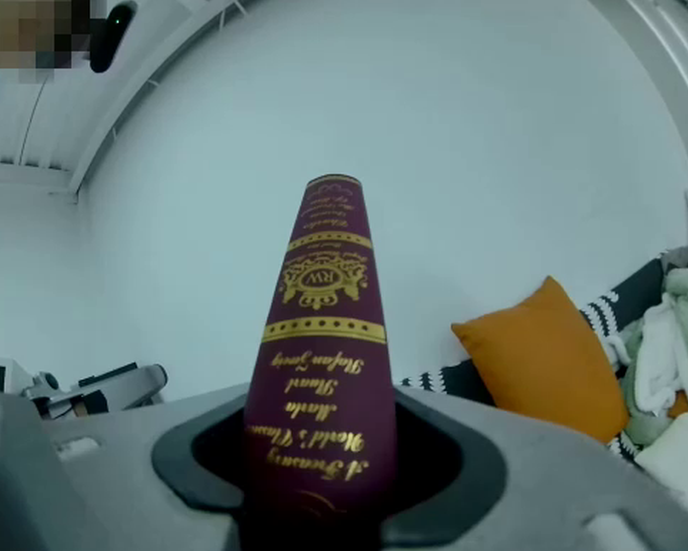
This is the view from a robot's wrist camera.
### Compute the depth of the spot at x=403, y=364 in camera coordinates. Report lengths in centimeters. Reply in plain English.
It's 67.2 centimeters away.

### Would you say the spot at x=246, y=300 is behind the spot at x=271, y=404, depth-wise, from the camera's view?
yes

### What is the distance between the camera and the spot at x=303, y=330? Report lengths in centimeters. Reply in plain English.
The depth is 8.6 centimeters.

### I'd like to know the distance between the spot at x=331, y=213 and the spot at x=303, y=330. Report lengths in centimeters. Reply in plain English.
Roughly 7.6 centimeters in a straight line.

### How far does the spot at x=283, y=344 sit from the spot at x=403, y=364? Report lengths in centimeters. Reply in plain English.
They're about 68.1 centimeters apart.

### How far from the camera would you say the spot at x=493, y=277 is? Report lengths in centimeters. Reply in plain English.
The spot at x=493, y=277 sits about 58.5 centimeters away.

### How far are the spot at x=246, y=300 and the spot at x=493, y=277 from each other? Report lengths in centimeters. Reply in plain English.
The distance is about 84.8 centimeters.

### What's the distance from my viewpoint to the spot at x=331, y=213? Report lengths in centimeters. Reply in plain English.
About 13.0 centimeters.

